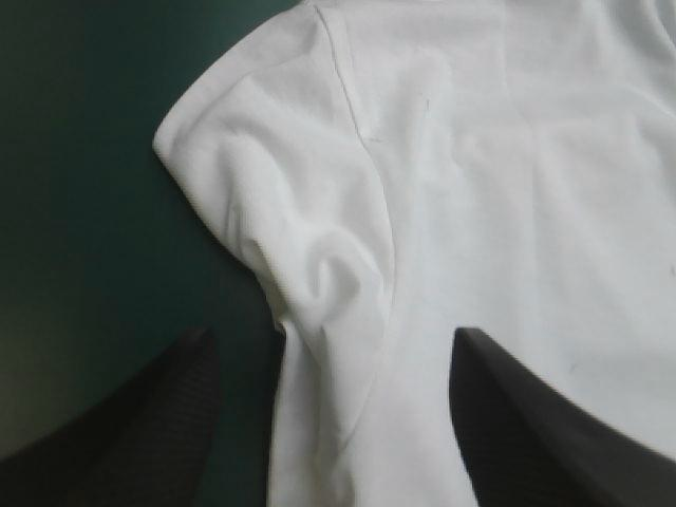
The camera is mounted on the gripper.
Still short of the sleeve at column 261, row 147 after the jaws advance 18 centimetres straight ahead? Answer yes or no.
no
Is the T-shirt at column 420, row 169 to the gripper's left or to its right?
right
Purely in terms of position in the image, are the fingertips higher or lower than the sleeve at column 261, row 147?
lower
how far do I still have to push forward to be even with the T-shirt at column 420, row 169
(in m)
~0.130 metres
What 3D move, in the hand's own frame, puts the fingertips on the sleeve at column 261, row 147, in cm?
3.1 centimetres left / 2.6 centimetres up / 11.4 centimetres forward
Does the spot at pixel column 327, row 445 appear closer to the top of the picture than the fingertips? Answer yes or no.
no
